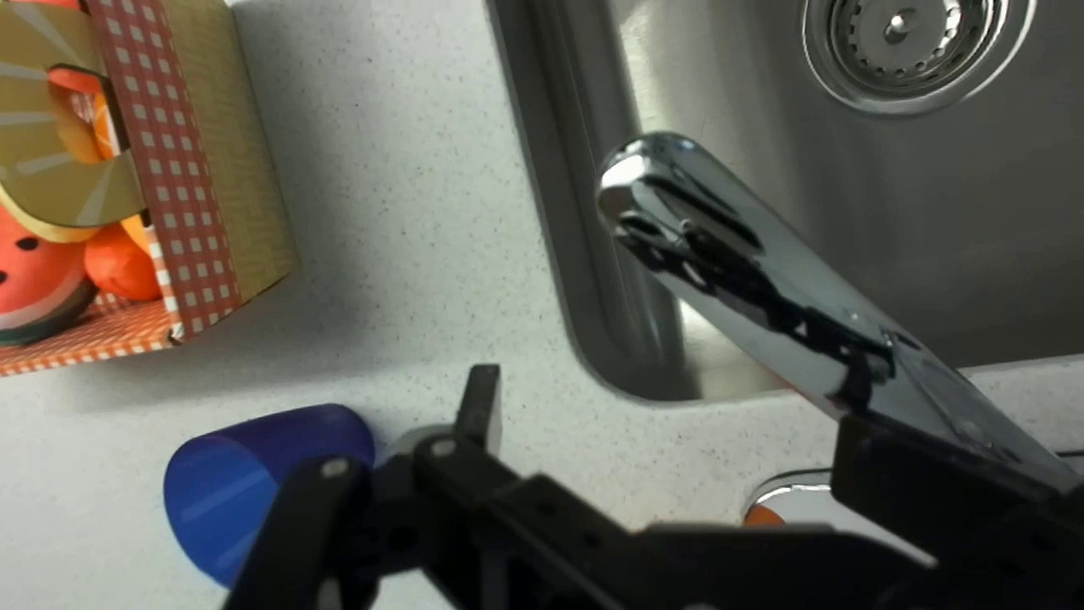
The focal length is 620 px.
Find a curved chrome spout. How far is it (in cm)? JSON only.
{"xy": [687, 217], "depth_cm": 12.4}
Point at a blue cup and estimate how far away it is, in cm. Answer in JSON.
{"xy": [227, 468], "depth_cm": 31.8}
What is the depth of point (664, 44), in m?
0.389
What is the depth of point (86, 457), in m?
0.435
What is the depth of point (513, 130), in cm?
28.1
